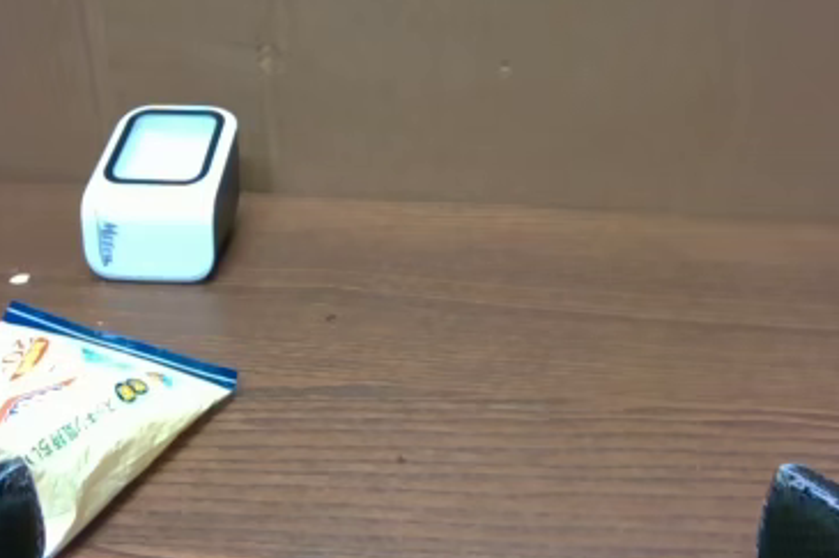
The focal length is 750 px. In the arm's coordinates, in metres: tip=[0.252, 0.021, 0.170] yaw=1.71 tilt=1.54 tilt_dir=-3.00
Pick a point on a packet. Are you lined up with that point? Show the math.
Packet: pixel (77, 398)
Spot straight below the gripper: below the picture
Gap right in the picture ~ -0.138 m
Gap up in the picture ~ 0.186 m
Picture right, in the arm's axes = (cos(yaw), sin(yaw)) = (cos(1.71), sin(1.71)) = (-0.139, 0.990)
Picture up, in the arm's axes = (-sin(yaw), cos(yaw)) = (-0.990, -0.139)
Move = gap right * picture right + gap up * picture up = -0.138 * (-0.139, 0.990) + 0.186 * (-0.990, -0.139) = (-0.165, -0.162) m
Target = tip + move = (0.252, 0.021) + (-0.165, -0.162) = (0.087, -0.141) m
Distance to move = sqrt((-0.165)**2 + (-0.162)**2) = 0.231 m
Lined up (within 0.02 m)? 0.231 >= 0.02, so no
